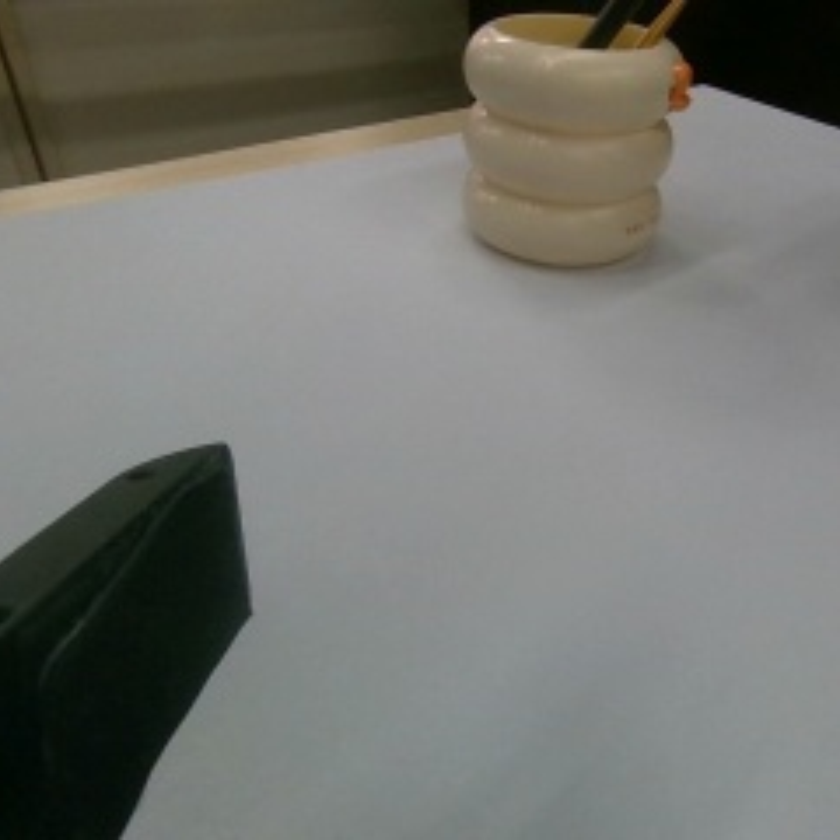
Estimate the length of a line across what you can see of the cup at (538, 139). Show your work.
Actual size ~ 9.6 cm
Opposite edges: (463, 139), (670, 139)
Apparent size = 670 - 463 = 207 px
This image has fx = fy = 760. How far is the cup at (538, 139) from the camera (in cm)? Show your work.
Distance = focal length * actual size / apparent size = 760 * 9.6 / 207 = 35.2 cm
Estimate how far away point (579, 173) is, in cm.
33.9
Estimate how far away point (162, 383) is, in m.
0.28
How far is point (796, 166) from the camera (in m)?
0.52
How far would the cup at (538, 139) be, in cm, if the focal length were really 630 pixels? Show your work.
Distance = focal length * actual size / apparent size = 630 * 9.6 / 207 = 29.2 cm
